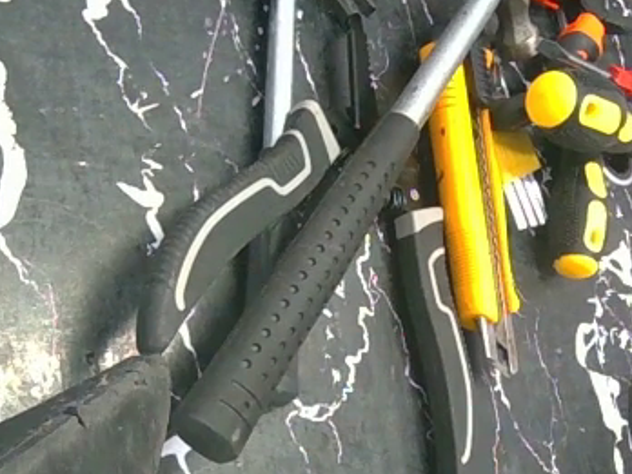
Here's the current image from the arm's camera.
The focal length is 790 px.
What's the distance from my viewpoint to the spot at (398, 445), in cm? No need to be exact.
Maybe 26 centimetres.
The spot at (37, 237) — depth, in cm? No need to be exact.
I'd say 22 centimetres.
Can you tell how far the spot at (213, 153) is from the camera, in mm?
Somewhere near 256 millimetres.
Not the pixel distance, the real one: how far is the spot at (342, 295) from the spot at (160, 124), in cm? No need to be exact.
About 8 centimetres apart.
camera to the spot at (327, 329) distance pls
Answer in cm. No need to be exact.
The camera is 26 centimetres from the spot at (327, 329).
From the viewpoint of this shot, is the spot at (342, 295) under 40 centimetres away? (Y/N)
Y.
